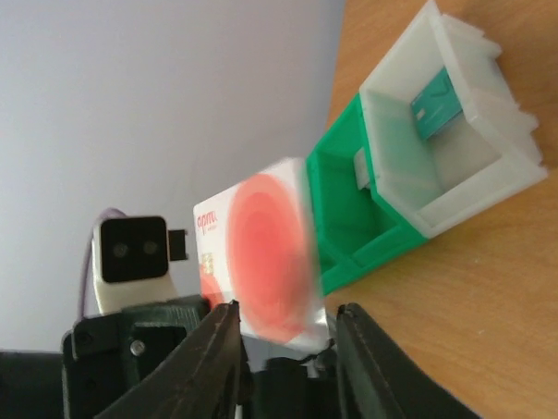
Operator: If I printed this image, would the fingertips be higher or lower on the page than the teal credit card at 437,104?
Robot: Lower.
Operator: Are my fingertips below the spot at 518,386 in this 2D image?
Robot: No.
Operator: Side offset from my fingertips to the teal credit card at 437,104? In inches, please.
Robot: Right: 6.1 inches.
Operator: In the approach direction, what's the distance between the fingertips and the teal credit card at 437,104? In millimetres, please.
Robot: Roughly 312 millimetres.
